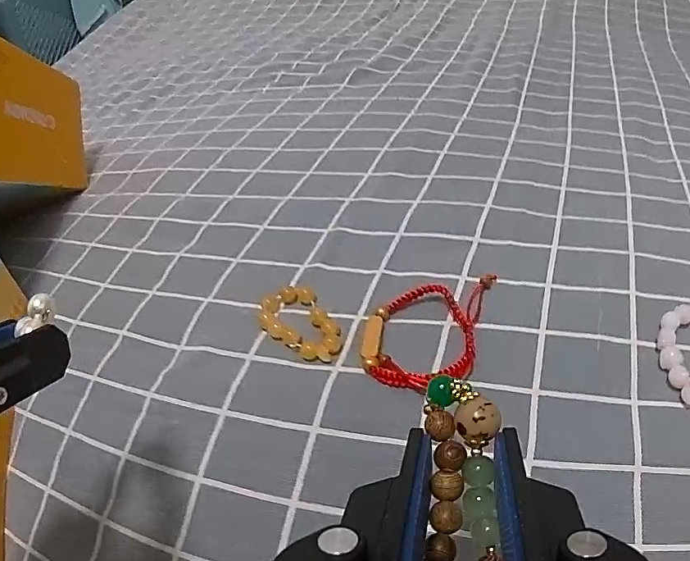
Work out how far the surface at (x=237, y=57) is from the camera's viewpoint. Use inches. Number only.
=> 27.0
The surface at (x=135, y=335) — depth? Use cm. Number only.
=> 30.0
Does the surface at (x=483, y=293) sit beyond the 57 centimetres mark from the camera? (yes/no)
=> no
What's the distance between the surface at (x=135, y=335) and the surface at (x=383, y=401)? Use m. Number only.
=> 0.167
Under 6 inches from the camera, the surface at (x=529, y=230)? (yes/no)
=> no
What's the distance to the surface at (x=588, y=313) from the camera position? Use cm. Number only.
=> 24.9
